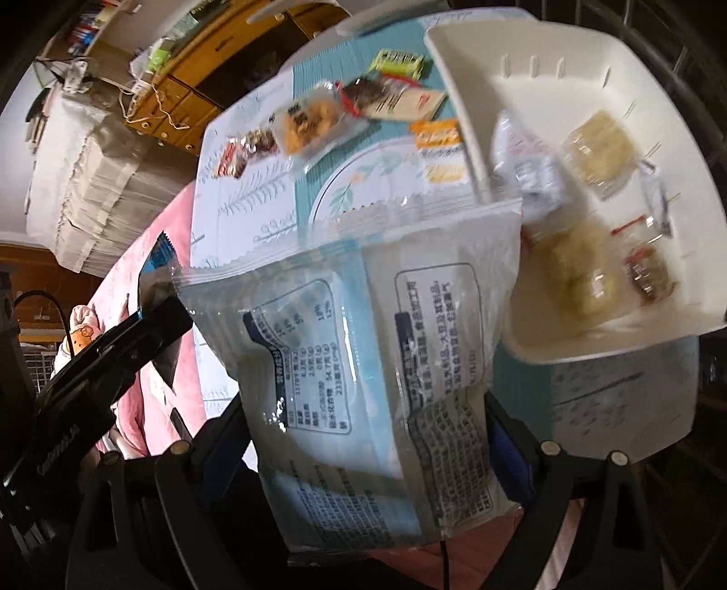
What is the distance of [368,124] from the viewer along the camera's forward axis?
0.881 ft

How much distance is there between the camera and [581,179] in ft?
0.599

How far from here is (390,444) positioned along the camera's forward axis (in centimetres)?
7.6

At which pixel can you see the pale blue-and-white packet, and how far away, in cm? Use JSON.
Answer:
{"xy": [364, 363], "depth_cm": 7.9}

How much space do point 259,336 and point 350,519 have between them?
0.074 meters

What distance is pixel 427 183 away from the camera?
24.4 centimetres

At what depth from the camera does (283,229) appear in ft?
1.003

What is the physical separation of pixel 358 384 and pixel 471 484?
59 millimetres

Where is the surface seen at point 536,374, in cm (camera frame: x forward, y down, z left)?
(20.2, 5.2, -14.6)

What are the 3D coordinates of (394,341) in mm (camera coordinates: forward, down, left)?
(79, 8, -8)

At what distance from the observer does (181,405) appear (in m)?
0.592

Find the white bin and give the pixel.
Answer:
[568, 68]

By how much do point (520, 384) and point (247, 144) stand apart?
435 mm

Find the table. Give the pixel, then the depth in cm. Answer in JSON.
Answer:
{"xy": [236, 204], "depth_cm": 34.4}

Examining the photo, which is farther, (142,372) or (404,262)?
(142,372)

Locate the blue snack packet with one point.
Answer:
(159, 254)

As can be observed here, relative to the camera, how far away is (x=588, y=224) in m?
0.182

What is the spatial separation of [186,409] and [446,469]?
0.727 m

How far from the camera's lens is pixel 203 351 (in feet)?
1.175

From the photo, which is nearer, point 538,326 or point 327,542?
point 327,542

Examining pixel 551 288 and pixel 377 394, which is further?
pixel 551 288
